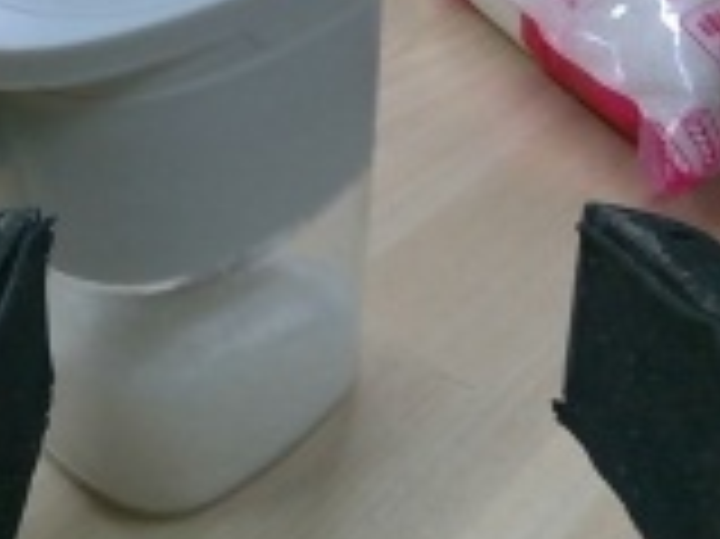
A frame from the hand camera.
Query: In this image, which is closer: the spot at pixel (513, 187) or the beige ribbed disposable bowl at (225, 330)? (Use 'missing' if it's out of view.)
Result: missing
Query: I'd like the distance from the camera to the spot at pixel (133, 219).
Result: 14.9 centimeters
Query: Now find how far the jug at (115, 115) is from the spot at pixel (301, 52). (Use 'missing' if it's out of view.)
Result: 3.0 centimeters
